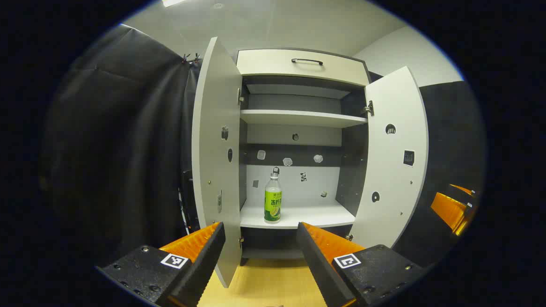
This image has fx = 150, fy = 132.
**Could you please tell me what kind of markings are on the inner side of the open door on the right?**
It has a few small dark spots or stickers scattered over its pale surface.

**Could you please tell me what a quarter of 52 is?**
Thirteen

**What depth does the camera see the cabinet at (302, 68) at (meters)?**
0.428

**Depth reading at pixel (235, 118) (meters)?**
0.408

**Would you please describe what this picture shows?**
A wide-angle view past a gripper's dark and orange fingers shows an open white cabinet with a green-labelled bottle on one of its shelves.

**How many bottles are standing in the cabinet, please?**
There is one bottle in the cabinet.

